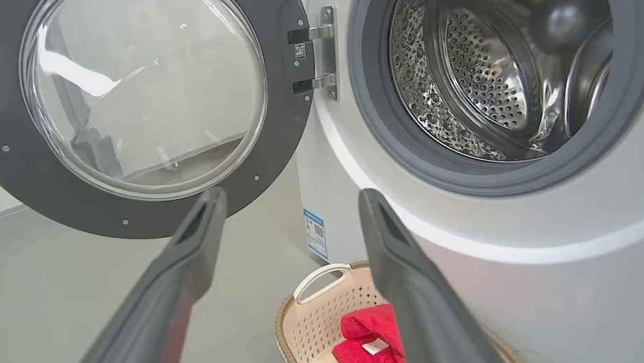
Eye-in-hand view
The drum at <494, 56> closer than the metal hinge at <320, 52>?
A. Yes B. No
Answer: B. No
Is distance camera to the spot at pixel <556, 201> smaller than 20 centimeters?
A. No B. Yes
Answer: A. No
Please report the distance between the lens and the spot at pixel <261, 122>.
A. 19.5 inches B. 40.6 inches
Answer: A. 19.5 inches
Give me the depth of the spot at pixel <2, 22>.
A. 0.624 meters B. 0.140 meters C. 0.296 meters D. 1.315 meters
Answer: C. 0.296 meters
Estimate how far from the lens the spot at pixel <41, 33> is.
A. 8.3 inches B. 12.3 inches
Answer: B. 12.3 inches
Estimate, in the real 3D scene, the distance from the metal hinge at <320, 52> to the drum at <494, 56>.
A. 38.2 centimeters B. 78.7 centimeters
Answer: A. 38.2 centimeters
